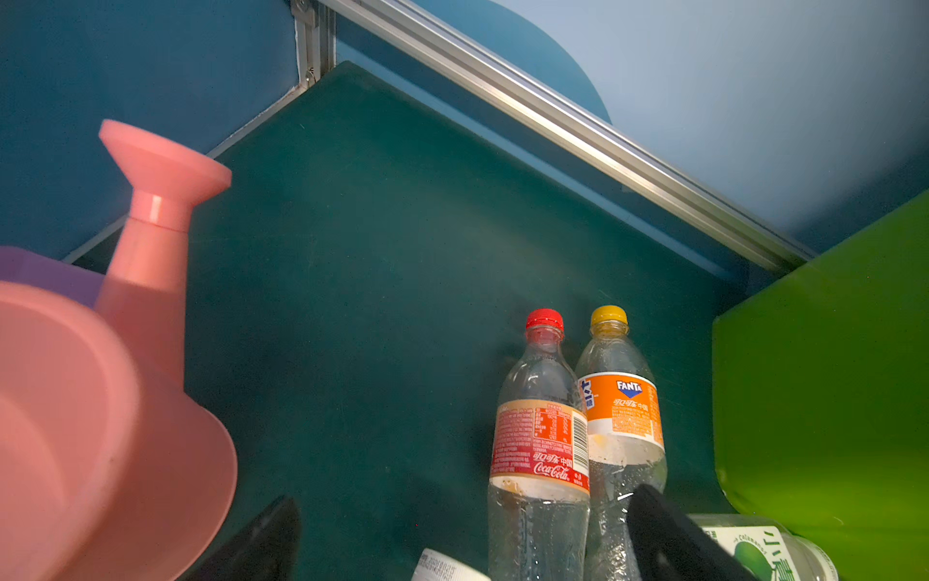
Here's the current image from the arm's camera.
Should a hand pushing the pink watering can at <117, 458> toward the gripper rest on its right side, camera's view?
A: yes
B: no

B

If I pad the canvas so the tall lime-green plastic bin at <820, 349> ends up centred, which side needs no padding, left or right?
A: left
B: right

A

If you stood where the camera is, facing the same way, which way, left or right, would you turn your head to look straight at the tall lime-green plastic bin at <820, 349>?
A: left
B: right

B

